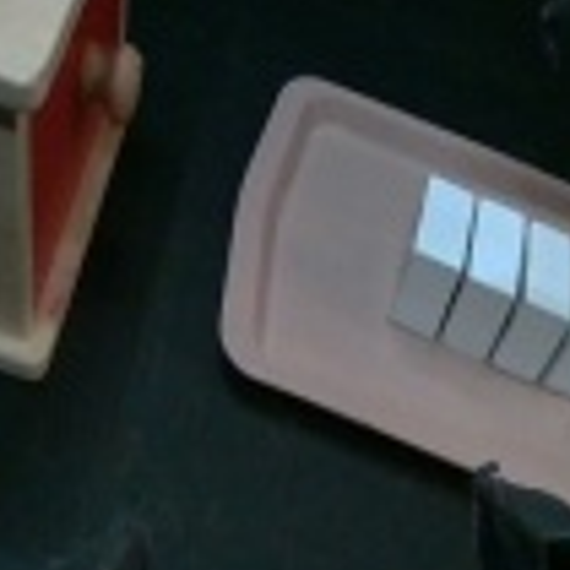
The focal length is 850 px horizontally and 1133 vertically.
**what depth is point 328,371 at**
35.0 cm

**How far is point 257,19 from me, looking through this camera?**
46.0 cm

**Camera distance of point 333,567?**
30.9 cm

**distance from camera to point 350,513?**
32.2 cm

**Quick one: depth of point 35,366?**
32.0 cm

